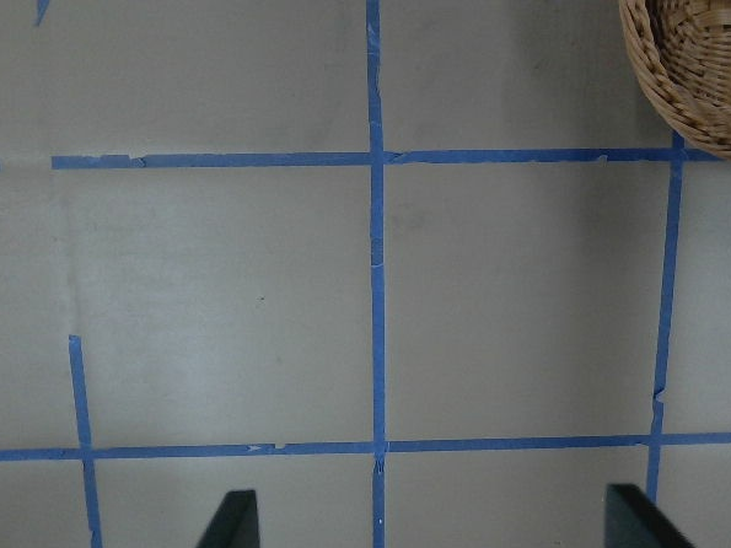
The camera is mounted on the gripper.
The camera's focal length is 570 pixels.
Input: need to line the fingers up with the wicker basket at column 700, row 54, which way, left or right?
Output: Right, I think.
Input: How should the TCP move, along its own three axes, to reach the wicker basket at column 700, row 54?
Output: Move the gripper 22.2 centimetres right, 20.6 centimetres up and 28.8 centimetres forward.
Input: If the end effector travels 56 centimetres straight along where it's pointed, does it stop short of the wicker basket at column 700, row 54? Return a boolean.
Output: false
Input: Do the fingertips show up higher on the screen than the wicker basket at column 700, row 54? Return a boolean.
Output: False.
